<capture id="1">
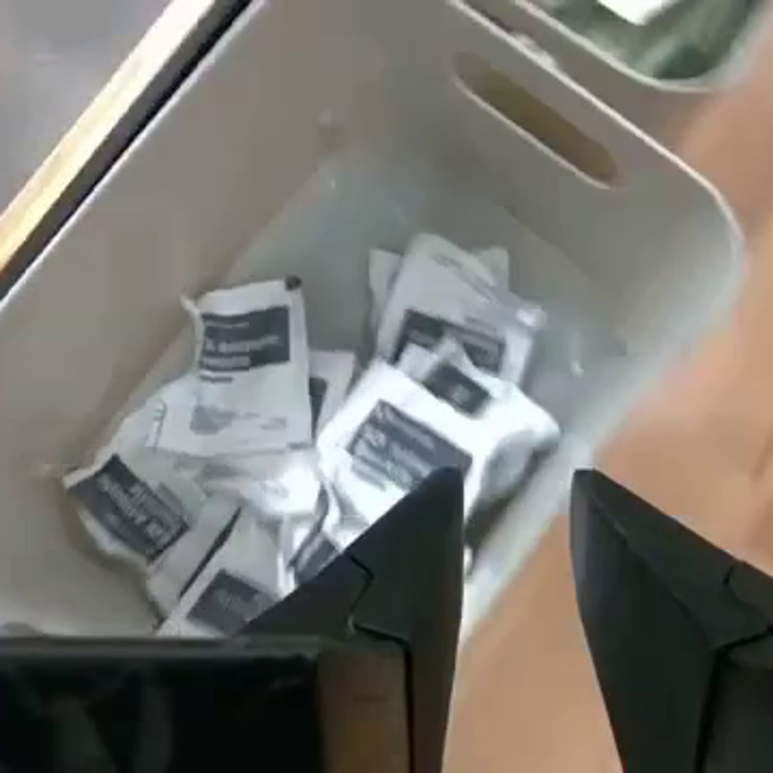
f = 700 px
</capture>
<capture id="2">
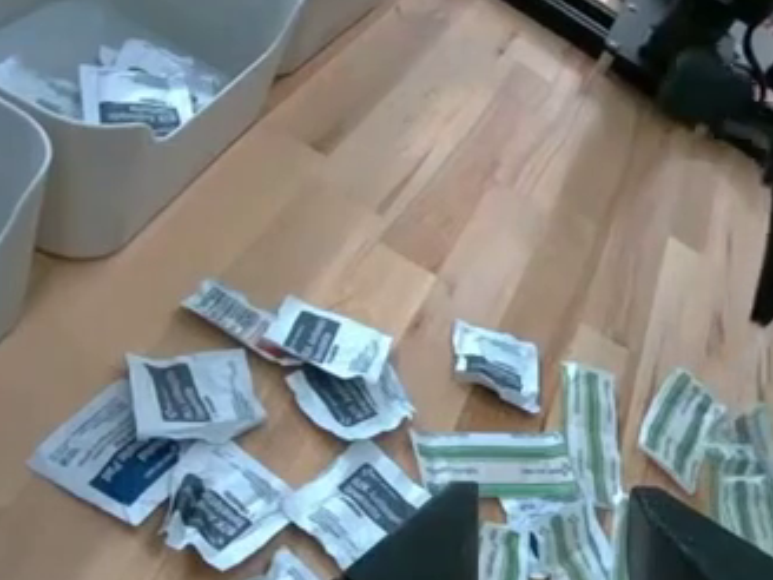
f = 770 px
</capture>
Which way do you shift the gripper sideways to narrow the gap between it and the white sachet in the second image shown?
left
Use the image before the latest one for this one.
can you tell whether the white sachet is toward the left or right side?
left
